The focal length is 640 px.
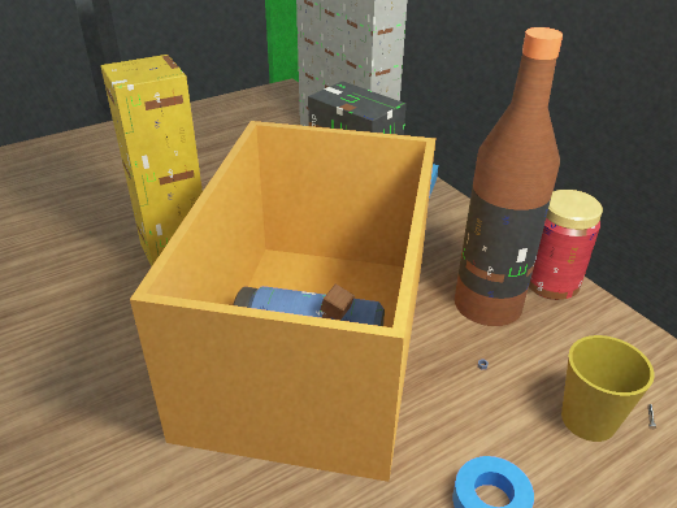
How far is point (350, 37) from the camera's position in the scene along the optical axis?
0.867 m

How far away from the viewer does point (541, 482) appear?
1.778 ft

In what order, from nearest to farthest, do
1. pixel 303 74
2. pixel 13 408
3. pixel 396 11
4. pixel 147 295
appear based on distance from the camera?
pixel 147 295 < pixel 13 408 < pixel 396 11 < pixel 303 74

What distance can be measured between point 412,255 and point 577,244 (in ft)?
0.826

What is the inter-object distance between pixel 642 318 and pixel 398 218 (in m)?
0.289

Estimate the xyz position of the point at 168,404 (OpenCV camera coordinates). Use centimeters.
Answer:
(-14.2, 12.6, 53.5)

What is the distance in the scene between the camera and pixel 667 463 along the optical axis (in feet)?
1.833

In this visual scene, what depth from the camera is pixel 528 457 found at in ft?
1.841

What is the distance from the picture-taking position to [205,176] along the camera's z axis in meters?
0.940

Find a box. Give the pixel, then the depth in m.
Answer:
[155, 144], 0.672 m

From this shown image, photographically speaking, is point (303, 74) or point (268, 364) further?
point (303, 74)

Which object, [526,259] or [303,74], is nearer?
[526,259]

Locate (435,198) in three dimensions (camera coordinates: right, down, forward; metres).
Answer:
(0.136, -0.078, 0.899)

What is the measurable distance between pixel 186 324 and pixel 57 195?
0.523 meters

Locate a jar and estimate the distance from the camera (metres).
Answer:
(565,244), 0.677 metres

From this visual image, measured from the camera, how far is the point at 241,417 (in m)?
0.526

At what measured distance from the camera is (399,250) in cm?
75.6

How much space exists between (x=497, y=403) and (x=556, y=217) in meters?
0.204

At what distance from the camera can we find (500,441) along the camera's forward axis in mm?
575

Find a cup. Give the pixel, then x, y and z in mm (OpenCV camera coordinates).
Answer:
[608, 372], at (248, 108, 588)
